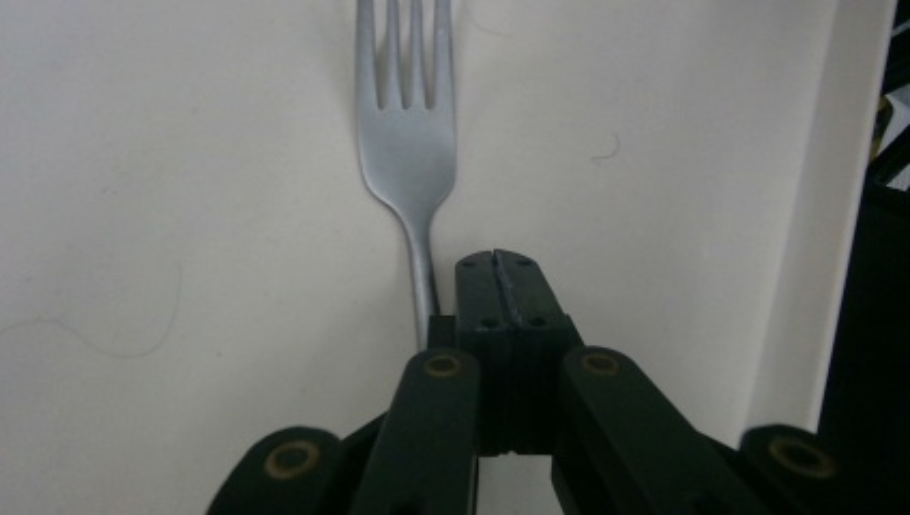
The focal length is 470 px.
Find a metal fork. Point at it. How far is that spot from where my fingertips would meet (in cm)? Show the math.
Where the fingertips would meet: pixel (494, 288), depth ≈ 11.4 cm
Metal fork: pixel (408, 138), depth ≈ 11.8 cm
Ahead = object depth − fingertip depth = 11.8 − 11.4 = 0.4 cm
Right of the fingertips ≈ -2.1 cm
Down from the fingertips ≈ -3.8 cm
Straight-line distance = √(ahead² + right² + down²) = √(0.4² + (-2.1)² + (-3.8)²) = 4.4 cm
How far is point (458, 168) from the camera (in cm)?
12.0
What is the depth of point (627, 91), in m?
0.137
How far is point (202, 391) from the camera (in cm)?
9.8
